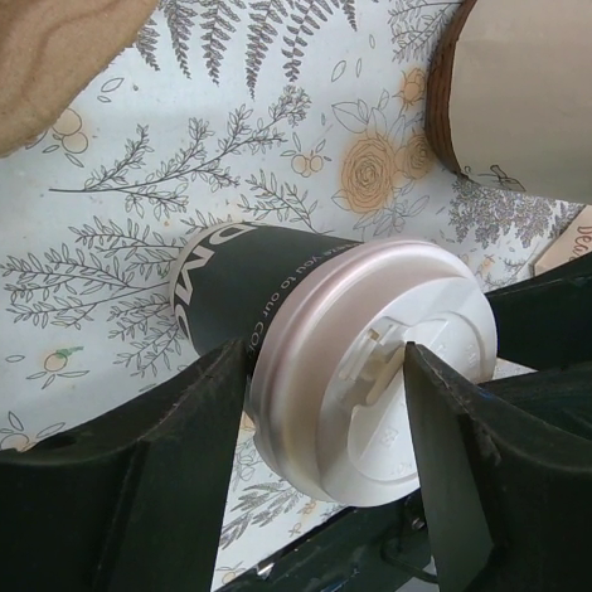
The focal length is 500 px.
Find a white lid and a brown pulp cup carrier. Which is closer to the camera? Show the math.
White lid: pixel (329, 415), depth ≈ 13.3 cm
Brown pulp cup carrier: pixel (18, 49), depth ≈ 11.0 cm
Depths: 11.0 < 13.3
Answer: brown pulp cup carrier
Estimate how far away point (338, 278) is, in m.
0.135
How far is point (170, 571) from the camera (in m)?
0.082
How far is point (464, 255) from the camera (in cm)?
35.5
